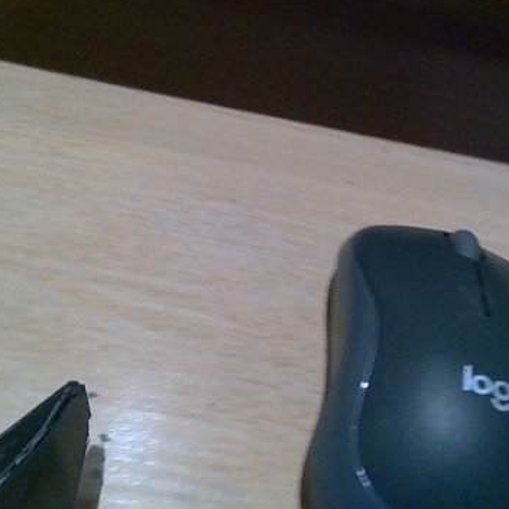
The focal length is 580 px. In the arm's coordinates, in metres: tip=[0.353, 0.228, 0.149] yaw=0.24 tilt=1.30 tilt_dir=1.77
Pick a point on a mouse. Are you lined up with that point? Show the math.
Mouse: at (438, 496)
Spot straight below the gripper: (296, 454)
Error right in the picture ≈ 0.022 m
Error up in the picture ≈ -0.013 m
Picture right, in the arm's axes = (cos(yaw), sin(yaw)) = (cos(0.24), sin(0.24)) = (0.971, 0.238)
Picture up, in the arm's axes = (-sin(yaw), cos(yaw)) = (-0.238, 0.971)
Move = error right · picture right + error up · picture up = 0.022 · (0.971, 0.238) + (-0.013) · (-0.238, 0.971) = (0.024, -0.007) m
Target = tip + move = (0.353, 0.228) + (0.024, -0.007) = (0.377, 0.221) m
Distance to move = √(0.024² + (-0.007)²) = 0.025 m
Lined up (within 0.02 m)? 0.025 ≥ 0.02, so no
